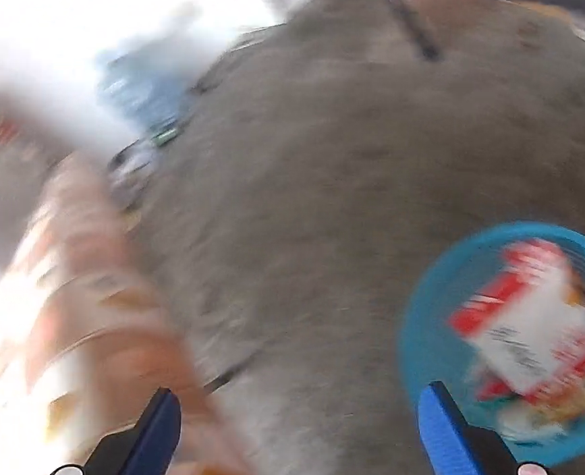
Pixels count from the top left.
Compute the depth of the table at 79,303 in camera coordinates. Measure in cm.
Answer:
33.4 cm.
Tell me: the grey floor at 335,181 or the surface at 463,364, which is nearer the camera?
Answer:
The surface at 463,364.
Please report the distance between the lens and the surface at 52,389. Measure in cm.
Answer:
26.0 cm.
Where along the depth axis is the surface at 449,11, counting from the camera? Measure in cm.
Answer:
110.6 cm.
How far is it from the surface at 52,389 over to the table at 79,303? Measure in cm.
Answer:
9.2 cm.
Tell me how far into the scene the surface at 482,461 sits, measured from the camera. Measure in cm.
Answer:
7.5 cm.
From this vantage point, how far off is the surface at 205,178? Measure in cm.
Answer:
135.1 cm.
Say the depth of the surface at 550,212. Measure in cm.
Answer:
61.2 cm.
